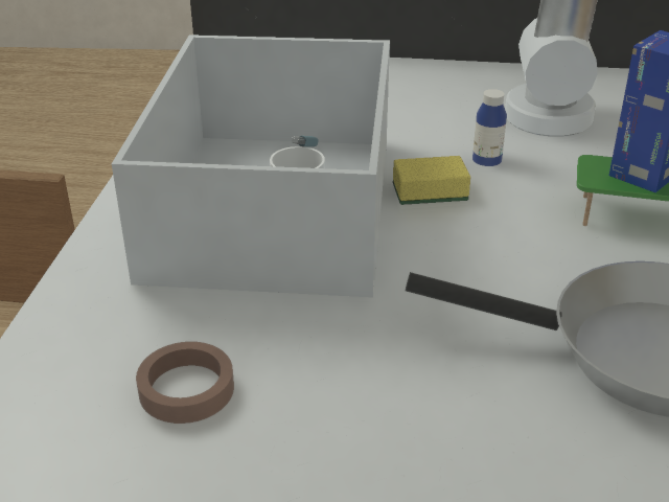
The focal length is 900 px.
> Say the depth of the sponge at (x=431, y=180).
4.1 feet
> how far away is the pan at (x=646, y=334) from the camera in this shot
3.4 feet
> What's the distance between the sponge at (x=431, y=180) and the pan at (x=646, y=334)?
1.2 feet
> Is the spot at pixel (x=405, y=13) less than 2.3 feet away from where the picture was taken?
Nope
